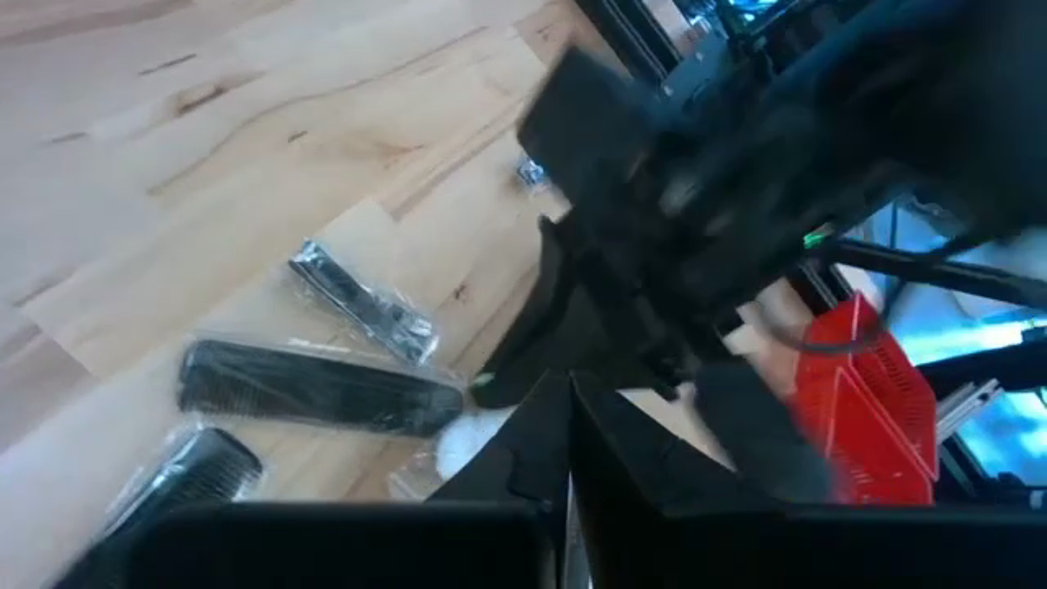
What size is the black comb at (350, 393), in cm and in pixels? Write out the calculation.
Real span: about 12.6 cm
Opposite edges: (180, 373), (461, 406)
Apparent span = sqrt((461 - 180)^2 + (406 - 373)^2) = 283 px
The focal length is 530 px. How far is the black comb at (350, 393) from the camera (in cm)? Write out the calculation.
Depth = focal length * real span / apparent span = 530 * 12.6 / 283 = 23.6 cm
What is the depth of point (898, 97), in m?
0.120
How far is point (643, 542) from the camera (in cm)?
6.2
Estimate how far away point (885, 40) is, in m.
0.122
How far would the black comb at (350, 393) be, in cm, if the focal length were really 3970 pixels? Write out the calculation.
Depth = focal length * real span / apparent span = 3970 * 12.6 / 283 = 176.8 cm
